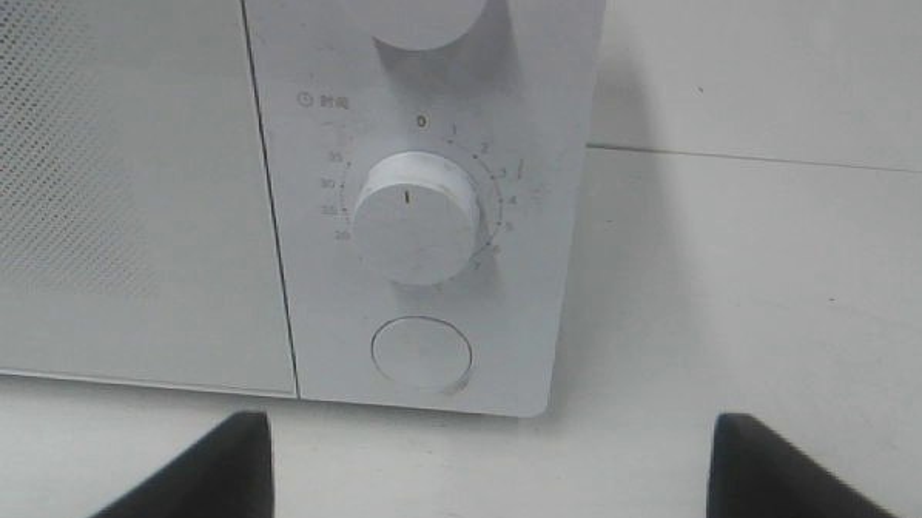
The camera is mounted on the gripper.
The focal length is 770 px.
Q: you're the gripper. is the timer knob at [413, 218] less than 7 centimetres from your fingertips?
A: No
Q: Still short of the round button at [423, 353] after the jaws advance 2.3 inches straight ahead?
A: Yes
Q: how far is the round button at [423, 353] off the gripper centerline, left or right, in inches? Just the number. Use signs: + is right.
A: -0.9
